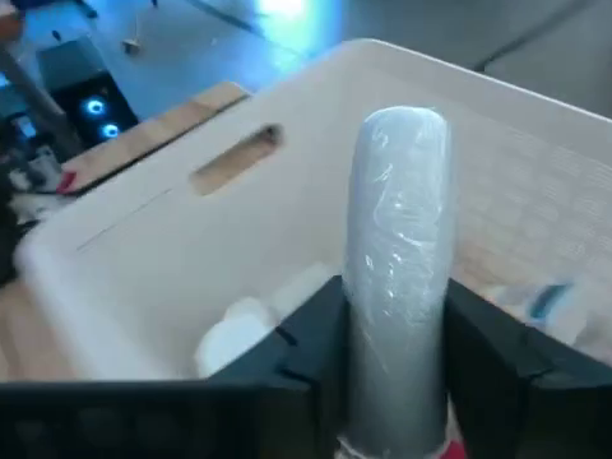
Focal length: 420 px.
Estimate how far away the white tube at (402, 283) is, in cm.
9.1
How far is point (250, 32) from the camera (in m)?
2.741
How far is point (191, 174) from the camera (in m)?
0.313
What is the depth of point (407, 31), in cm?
254.2
